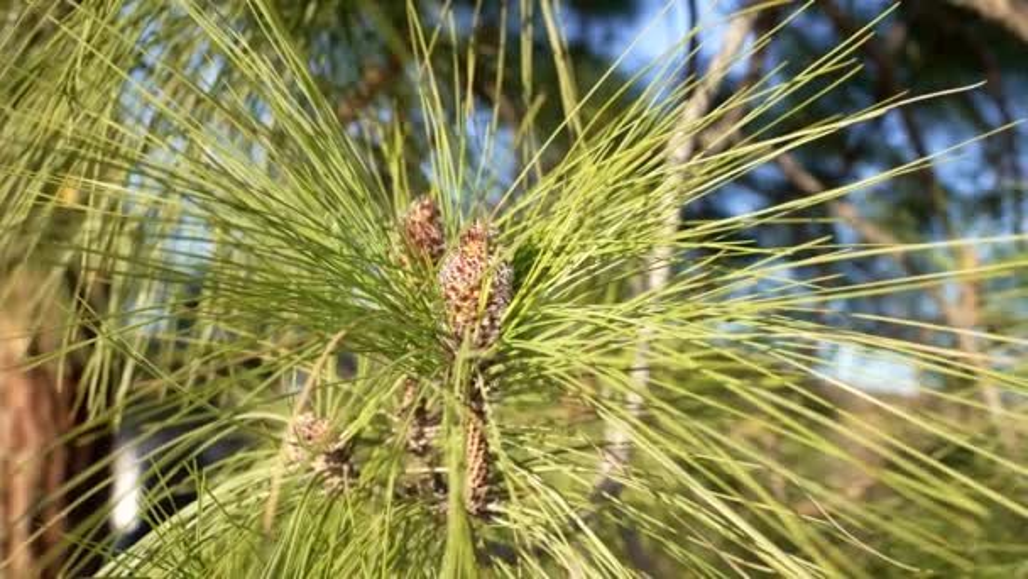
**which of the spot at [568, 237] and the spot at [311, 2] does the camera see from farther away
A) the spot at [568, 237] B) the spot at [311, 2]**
B

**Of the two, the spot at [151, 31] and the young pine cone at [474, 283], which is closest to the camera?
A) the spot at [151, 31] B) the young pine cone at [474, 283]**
B

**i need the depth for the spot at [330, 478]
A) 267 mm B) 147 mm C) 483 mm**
C

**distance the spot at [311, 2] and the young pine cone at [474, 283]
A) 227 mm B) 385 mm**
A

